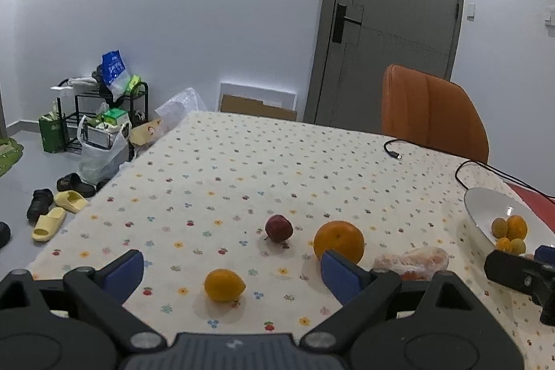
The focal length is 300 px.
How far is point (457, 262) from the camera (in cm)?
24.5
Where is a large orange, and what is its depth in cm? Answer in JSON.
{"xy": [338, 236], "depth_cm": 22.4}
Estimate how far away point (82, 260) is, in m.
0.213
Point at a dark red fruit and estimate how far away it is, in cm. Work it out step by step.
Position in the image: (278, 226)
Opposite edges: (270, 217), (286, 239)
Size in the image = sqrt((286 - 270)^2 + (239 - 217)^2) = 27 px
True size ≈ 2.4 cm
Distance from the camera = focal length * true size / size in the image = 300 * 2.4 / 27 = 26.7 cm
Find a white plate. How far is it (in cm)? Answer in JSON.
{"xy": [485, 205], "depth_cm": 30.7}
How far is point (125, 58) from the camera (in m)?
1.724
